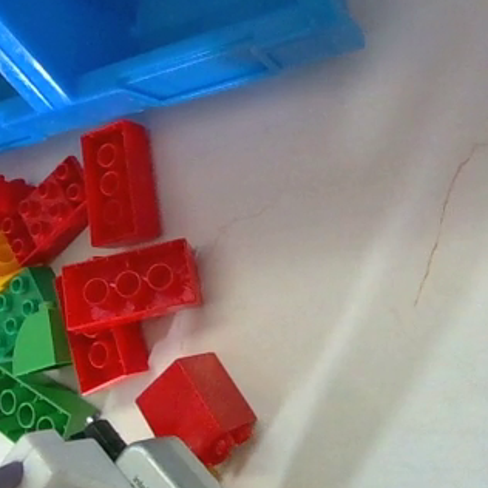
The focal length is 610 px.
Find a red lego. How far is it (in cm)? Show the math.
Position in the image: (193, 403)
Edge pixels: (168, 369), (226, 457)
Apparent span = √((226 − 168)² + (457 − 369)²) = 105 px
True span ≈ 4.6 cm
Depth = focal length × true span ÷ apparent span = 610 × 4.6 ÷ 105 = 26.7 cm
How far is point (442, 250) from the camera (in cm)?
25.8
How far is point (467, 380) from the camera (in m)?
0.24
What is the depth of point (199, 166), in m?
0.33
